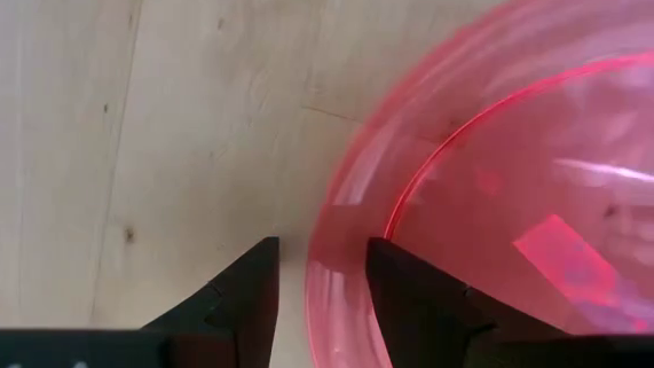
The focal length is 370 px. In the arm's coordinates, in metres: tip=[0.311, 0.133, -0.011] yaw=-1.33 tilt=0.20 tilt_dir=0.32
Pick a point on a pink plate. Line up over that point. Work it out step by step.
Pink plate: at (497, 174)
Where the gripper would land: (327, 260)
Offset right in the image ~ 0.043 m
Offset up in the image ~ 0.027 m
Image right, in the arm's axes = (cos(yaw), sin(yaw)) = (cos(-1.33), sin(-1.33)) = (0.238, -0.971)
Image up, in the arm's axes = (-sin(yaw), cos(yaw)) = (0.971, 0.238)
Move = offset right * image right + offset up * image up = 0.043 * (0.238, -0.971) + 0.027 * (0.971, 0.238) = (0.036, -0.035) m
Goal = tip + move = (0.311, 0.133) + (0.036, -0.035) = (0.347, 0.098) m
Distance to move = sqrt(0.036**2 + (-0.035)**2) = 0.050 m
Lined up to begin with (within 0.02 m)? 0.050 >= 0.02, so no
